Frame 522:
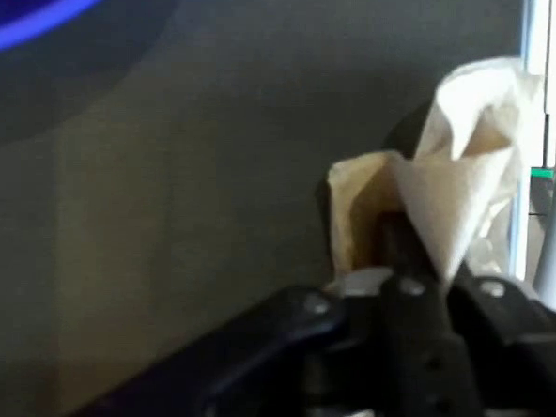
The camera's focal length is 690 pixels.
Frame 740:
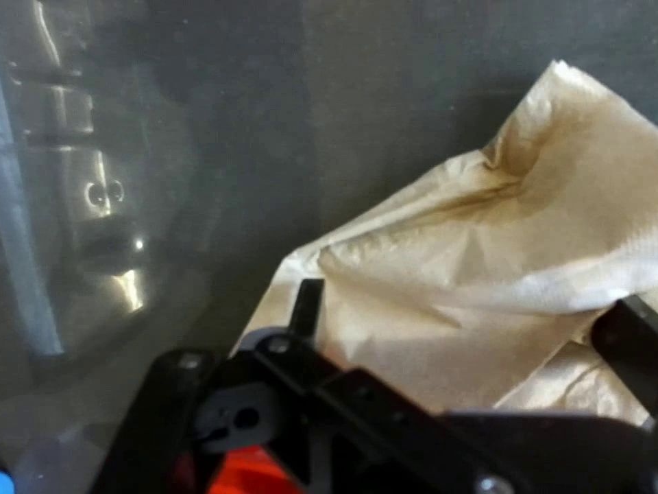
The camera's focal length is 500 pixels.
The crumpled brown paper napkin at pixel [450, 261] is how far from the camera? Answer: Somewhere near 15.3 cm.
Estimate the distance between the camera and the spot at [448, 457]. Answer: Maybe 7.2 cm.
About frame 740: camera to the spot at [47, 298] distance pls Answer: Looks like 23.5 cm.
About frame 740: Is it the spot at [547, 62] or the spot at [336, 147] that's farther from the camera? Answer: The spot at [336, 147] is the more distant one.
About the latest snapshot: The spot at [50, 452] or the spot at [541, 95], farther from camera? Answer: The spot at [50, 452] is more distant.
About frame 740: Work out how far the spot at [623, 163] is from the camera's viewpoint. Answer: It's about 12.7 cm away.
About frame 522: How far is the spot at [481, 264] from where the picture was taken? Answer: Maybe 14.4 cm.
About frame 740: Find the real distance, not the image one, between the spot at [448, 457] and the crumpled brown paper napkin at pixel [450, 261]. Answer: About 8.7 cm apart.
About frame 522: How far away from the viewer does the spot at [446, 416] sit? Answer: That's 8.7 cm.
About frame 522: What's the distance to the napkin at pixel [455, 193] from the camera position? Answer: Its depth is about 13.6 cm.
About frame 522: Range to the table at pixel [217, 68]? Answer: About 17.2 cm from the camera.
